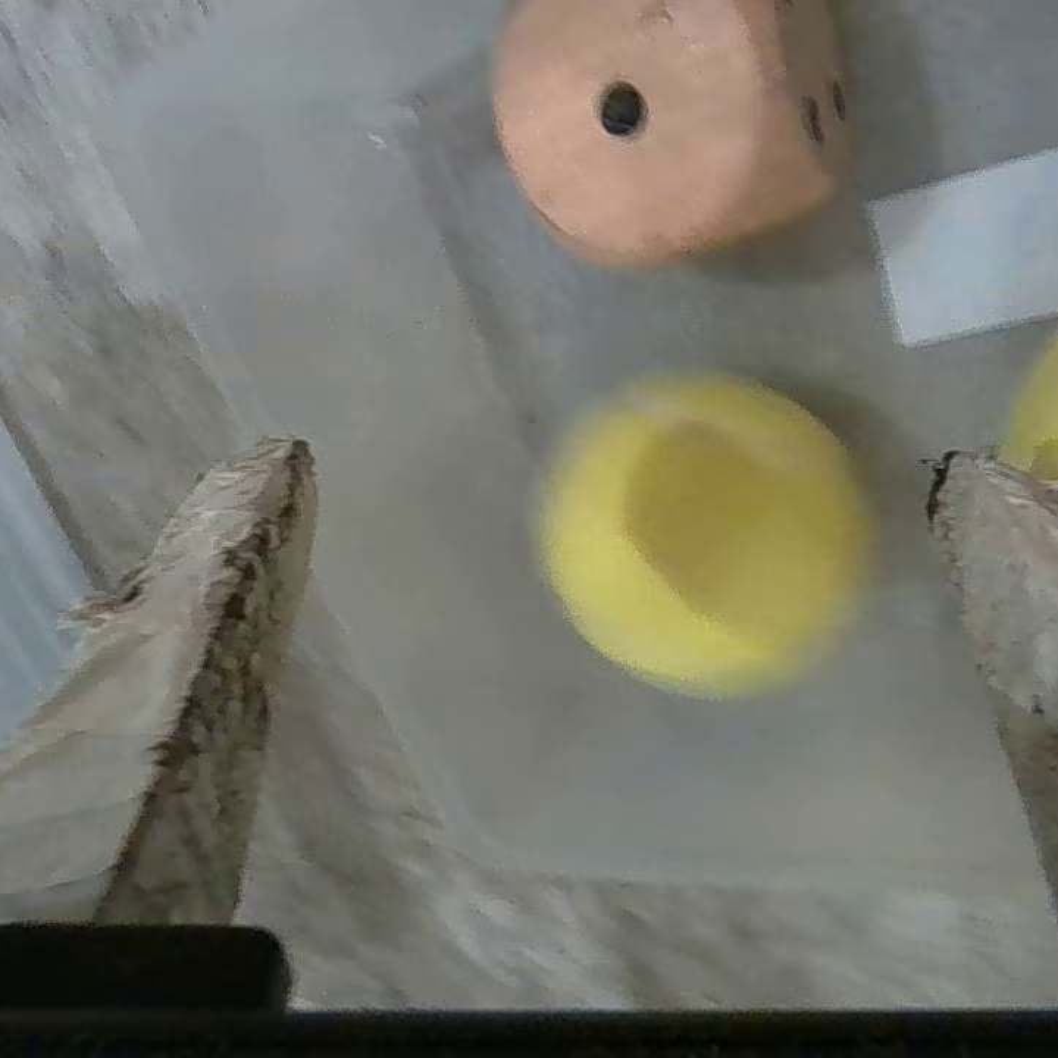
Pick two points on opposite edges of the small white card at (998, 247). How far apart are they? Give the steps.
Real size ≈ 3.1 cm
Endpoints: (981, 170), (1016, 325)
Size in pixels = sqrt((1016 - 981)^2 + (325 - 170)^2) = 159 px
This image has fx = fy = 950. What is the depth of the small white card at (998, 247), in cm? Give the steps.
Distance = focal length * real size / size in pixels = 950 * 3.1 / 159 = 18.5 cm
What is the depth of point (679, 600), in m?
0.18
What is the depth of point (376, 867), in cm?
38.3
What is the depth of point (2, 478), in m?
0.38
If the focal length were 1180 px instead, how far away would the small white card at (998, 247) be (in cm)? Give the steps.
Distance = focal length * real size / size in pixels = 1180 * 3.1 / 159 = 23.0 cm
